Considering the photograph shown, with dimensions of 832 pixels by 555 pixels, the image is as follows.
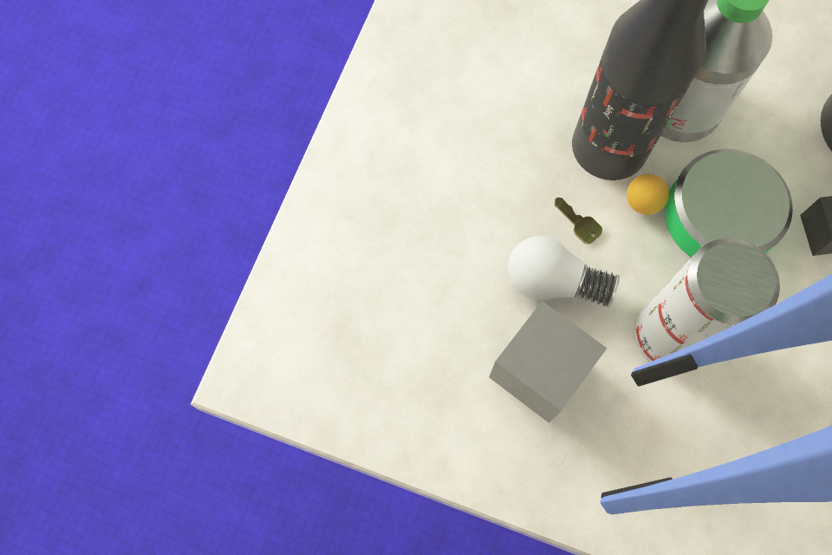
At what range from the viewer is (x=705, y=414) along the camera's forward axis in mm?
590

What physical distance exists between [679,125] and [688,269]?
189mm

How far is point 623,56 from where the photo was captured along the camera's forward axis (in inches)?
20.23

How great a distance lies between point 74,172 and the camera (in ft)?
5.212

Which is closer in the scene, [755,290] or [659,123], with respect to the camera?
[755,290]

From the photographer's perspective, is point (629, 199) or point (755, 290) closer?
point (755, 290)

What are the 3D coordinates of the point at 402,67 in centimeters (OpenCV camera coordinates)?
(-1.1, -17.0, 67.8)

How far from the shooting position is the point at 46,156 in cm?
159.9

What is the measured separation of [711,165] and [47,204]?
132.0 centimetres

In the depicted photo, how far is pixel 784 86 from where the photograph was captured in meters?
0.671

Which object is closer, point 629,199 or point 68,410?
point 629,199

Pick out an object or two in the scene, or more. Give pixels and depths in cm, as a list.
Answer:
- ball (647, 194): 61.1 cm
- bulb (557, 273): 57.9 cm

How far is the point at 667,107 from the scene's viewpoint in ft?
1.788

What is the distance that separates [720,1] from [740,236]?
16.2 centimetres

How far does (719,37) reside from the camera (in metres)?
0.550

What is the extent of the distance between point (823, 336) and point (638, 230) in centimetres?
30.6

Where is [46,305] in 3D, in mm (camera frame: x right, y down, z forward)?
(-666, 51, 1506)

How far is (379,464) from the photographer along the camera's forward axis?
580 mm
